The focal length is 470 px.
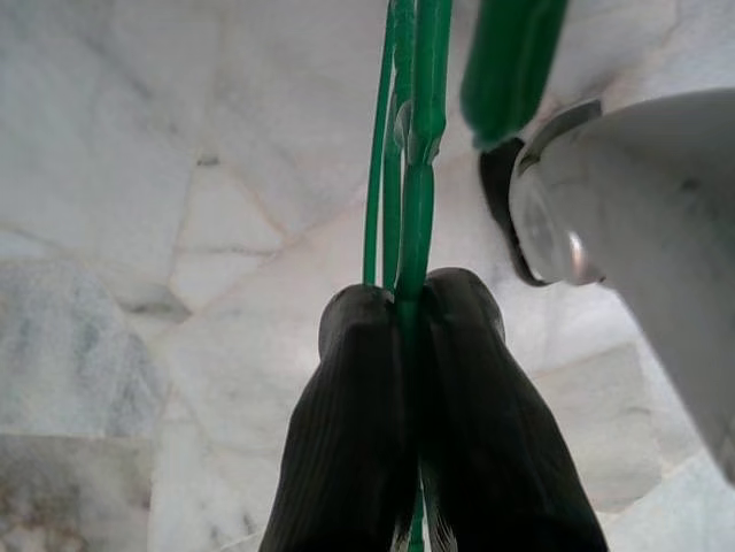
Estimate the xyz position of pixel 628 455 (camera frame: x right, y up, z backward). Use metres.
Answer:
(0.365, -0.256, -0.668)

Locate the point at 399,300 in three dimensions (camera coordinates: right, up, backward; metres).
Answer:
(0.005, -0.004, -0.085)

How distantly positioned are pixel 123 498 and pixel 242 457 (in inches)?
10.86

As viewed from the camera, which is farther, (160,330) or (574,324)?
(160,330)

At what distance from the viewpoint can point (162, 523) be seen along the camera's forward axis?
2.779ft

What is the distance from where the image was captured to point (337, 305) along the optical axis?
0.086 metres

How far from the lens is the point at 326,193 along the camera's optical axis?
62.8cm

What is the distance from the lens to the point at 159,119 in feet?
2.089

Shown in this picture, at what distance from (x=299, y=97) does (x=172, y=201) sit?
0.780 ft

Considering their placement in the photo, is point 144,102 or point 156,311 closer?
point 144,102

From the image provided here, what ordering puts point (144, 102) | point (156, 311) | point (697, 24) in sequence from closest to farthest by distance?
1. point (697, 24)
2. point (144, 102)
3. point (156, 311)

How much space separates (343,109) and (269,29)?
0.136 metres

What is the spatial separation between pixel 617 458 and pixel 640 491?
0.064m

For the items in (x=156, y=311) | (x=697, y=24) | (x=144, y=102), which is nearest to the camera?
(x=697, y=24)

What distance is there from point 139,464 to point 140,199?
467mm

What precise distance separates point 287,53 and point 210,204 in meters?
0.228

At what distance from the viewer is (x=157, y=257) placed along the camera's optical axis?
694mm

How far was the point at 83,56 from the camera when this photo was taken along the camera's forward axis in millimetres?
632

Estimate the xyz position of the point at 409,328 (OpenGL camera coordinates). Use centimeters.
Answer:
(0.6, -0.9, -7.9)

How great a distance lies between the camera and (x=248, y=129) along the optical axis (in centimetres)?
62.0

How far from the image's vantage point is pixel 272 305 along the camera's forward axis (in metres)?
0.683

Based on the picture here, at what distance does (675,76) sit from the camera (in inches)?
21.29
